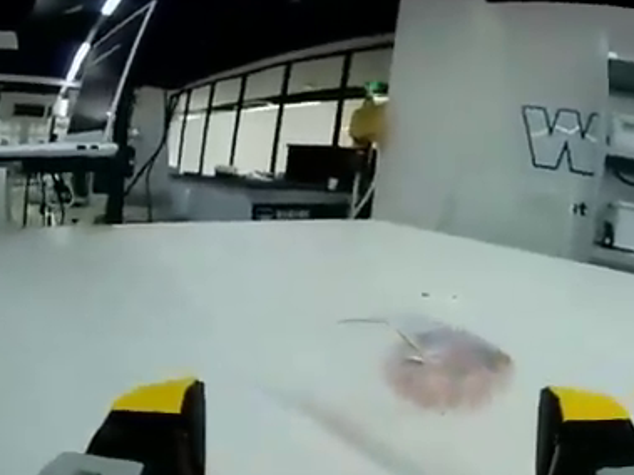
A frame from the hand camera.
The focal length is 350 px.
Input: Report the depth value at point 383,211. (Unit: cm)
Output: Its depth is about 286.0 centimetres.
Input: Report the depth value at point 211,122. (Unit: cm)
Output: Its depth is about 515.7 centimetres.
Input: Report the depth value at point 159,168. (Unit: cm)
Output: Its depth is about 265.7 centimetres.
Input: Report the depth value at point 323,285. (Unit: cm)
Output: Its depth is about 39.7 centimetres.
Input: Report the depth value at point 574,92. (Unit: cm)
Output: Its depth is about 188.2 centimetres.
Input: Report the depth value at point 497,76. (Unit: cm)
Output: Its depth is about 221.0 centimetres.
